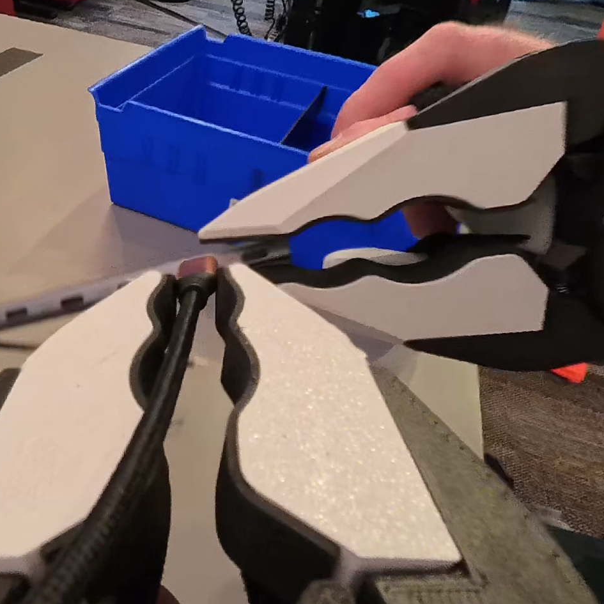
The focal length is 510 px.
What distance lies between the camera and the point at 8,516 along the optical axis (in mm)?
60

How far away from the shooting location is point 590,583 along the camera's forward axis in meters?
0.35

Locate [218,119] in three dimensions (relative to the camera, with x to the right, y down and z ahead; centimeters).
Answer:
(-10.2, -20.3, 57.1)

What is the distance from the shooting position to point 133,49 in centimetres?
73.3

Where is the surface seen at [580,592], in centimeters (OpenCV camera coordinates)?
(3.0, 3.4, 6.7)

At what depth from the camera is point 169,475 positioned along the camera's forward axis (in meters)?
0.27

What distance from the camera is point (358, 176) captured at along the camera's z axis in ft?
0.49

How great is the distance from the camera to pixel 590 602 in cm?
6.6

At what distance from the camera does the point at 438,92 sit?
0.19m

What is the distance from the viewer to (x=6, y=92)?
1.833 feet

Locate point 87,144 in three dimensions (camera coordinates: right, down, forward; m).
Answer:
(-0.232, -0.166, 0.510)

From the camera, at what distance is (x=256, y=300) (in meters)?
0.11
